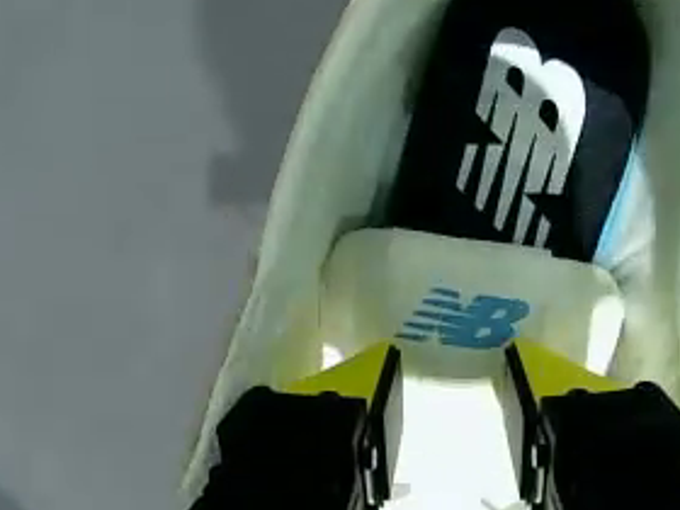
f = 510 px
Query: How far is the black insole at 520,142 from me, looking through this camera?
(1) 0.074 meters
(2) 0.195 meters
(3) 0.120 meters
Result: (3)
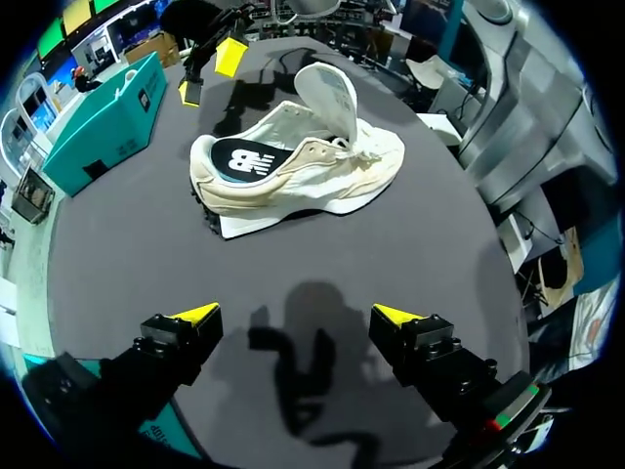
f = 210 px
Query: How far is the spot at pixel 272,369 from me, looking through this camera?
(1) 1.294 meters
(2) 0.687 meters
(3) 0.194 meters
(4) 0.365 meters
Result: (3)
